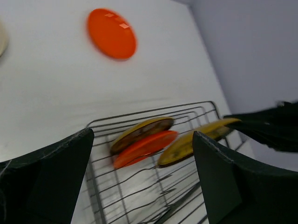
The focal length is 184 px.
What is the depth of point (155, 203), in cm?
44.8
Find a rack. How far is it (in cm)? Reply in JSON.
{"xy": [154, 187], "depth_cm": 45.9}
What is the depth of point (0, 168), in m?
0.070
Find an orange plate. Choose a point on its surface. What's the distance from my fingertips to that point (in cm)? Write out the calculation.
Where the fingertips would meet: pixel (141, 134), depth ≈ 14.9 cm
Orange plate: pixel (144, 148), depth ≈ 35.1 cm
Forward = object depth − fingertip depth = 35.1 − 14.9 = 20.2 cm
Right of the fingertips ≈ -0.2 cm
Down from the fingertips ≈ 5.0 cm
Distance = √(forward² + right² + down²) = √(20.2² + (-0.2)² + 5.0²) = 20.8 cm
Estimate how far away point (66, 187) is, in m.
0.105
